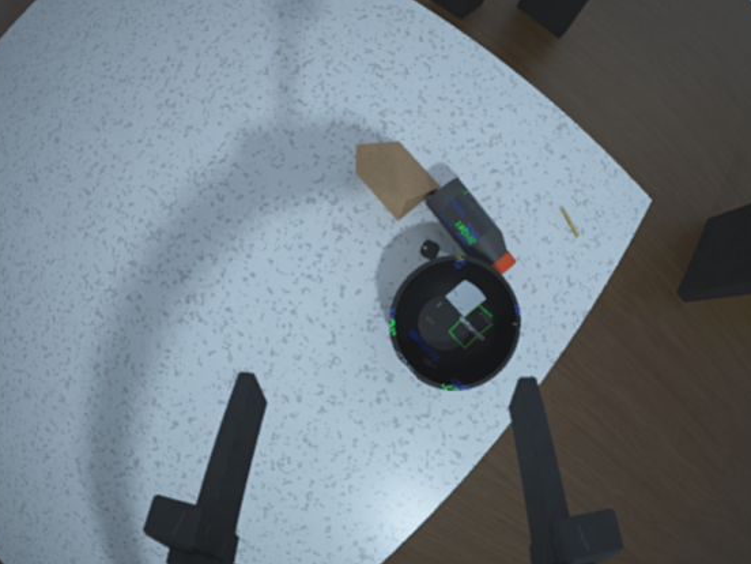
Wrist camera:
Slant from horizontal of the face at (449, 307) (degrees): 0
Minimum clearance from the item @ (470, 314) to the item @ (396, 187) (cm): 5
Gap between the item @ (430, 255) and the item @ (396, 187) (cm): 3
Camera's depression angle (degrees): 84
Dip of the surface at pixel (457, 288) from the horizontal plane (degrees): 40
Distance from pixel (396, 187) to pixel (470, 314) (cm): 14
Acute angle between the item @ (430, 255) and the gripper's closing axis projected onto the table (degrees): 22
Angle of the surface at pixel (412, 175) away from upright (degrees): 41
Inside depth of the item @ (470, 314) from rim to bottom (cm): 5
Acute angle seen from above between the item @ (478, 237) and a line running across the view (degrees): 52
